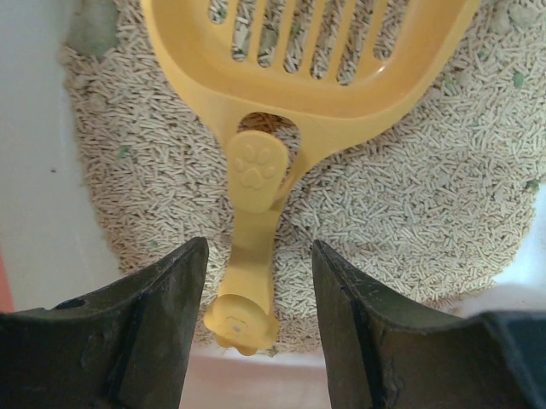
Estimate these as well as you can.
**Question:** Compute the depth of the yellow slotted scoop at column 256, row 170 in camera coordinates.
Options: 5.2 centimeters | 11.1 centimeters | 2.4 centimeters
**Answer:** 11.1 centimeters

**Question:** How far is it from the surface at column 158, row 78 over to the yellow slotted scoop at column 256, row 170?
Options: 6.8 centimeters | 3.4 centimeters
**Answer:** 6.8 centimeters

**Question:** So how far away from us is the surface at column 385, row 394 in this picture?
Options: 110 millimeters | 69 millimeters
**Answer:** 69 millimeters

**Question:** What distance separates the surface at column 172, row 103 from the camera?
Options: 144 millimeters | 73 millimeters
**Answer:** 144 millimeters

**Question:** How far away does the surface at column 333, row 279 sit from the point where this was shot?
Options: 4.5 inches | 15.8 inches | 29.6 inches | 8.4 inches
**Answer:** 4.5 inches

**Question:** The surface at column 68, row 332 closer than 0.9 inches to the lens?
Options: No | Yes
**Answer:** No

